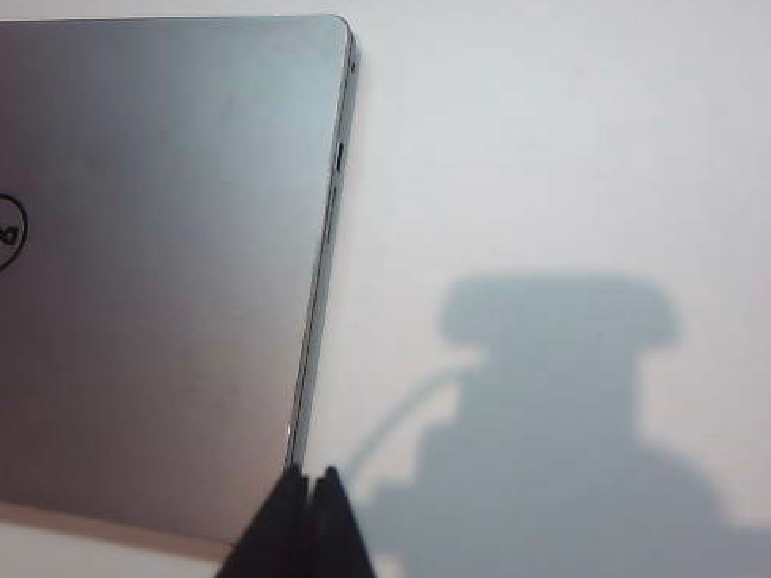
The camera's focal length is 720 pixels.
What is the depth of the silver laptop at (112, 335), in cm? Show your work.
Real size: about 22.9 cm
Endpoints: (111, 20), (113, 519)
Size in pixels = sqrt((113 - 111)^2 + (519 - 20)^2) = 499 px
Depth = focal length * real size / size in pixels = 720 * 22.9 / 499 = 33.0 cm
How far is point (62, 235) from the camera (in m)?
0.330
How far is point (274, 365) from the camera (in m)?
0.290
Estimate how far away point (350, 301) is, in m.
0.311
